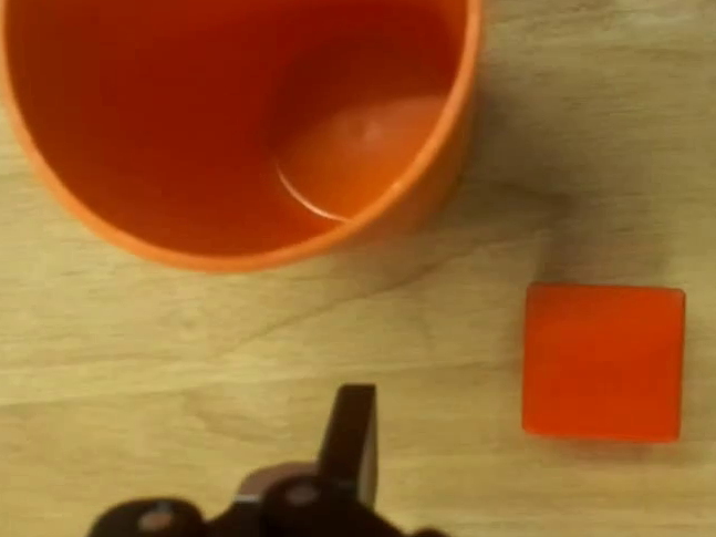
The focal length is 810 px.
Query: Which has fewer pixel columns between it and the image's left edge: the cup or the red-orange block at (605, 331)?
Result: the cup
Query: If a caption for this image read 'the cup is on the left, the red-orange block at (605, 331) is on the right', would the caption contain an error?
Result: no
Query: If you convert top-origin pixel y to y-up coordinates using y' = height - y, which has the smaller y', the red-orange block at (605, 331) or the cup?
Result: the red-orange block
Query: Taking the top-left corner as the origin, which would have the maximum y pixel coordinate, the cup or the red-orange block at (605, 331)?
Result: the red-orange block
